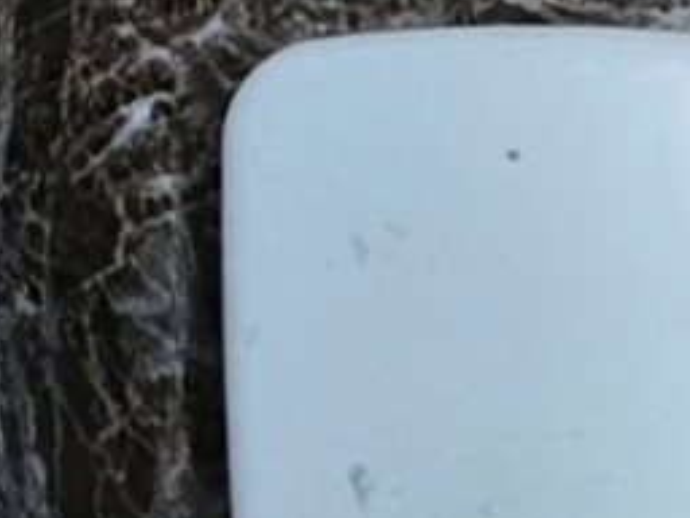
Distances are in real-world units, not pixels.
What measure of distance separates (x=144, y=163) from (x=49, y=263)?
1.6cm

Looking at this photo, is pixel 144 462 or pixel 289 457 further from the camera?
pixel 144 462

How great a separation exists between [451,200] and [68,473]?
5.5 centimetres

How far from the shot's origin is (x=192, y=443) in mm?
99

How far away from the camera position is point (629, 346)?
0.076 meters

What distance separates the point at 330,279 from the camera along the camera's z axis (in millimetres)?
81

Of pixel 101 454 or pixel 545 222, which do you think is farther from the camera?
pixel 101 454

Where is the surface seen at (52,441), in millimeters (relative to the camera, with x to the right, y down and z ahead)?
(-34, 20, 102)

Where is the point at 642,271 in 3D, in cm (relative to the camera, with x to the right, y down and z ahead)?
(2.6, 0.1, 7.7)

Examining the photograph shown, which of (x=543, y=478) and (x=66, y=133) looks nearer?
(x=543, y=478)

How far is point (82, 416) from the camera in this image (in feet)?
0.333

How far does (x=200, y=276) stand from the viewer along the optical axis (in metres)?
0.101

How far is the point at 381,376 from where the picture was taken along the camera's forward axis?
3.12 inches

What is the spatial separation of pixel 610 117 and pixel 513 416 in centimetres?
2.8

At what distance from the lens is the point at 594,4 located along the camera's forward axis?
9.8cm

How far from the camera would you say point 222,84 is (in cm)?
10.3

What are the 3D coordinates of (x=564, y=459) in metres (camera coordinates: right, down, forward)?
(0.019, 0.017, 0.076)

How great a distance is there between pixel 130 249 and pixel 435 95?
41 millimetres

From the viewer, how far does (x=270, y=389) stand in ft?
0.265

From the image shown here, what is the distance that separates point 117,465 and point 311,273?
37 millimetres

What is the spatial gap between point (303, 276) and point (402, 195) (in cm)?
1.1
